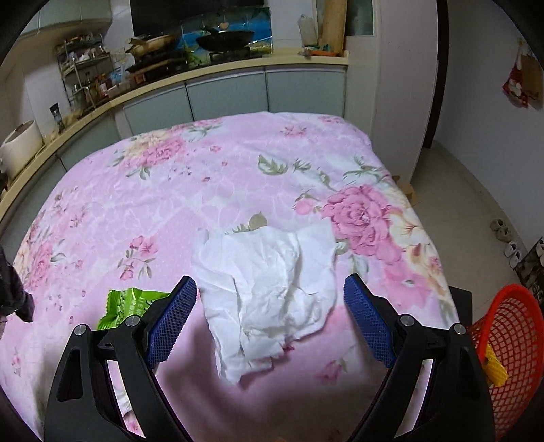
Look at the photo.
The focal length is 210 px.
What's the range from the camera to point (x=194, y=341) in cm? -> About 11.1 centimeters
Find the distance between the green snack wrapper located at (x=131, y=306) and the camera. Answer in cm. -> About 9.9 centimeters
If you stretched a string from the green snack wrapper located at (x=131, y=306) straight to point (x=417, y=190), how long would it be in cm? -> About 156.0 centimeters
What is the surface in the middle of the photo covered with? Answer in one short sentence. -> It is covered with a pale pink cloth with a floral print.
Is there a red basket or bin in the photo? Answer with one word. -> Yes
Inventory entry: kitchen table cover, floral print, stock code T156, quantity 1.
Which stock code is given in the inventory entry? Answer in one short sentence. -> The stock code is T156.
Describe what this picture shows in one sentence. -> A crumpled white tissue and a green item lie on a floral-covered table in a kitchen, with two dark gripper fingers reaching in from the bottom.
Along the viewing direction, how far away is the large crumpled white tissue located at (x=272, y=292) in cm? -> About 10.5 centimeters
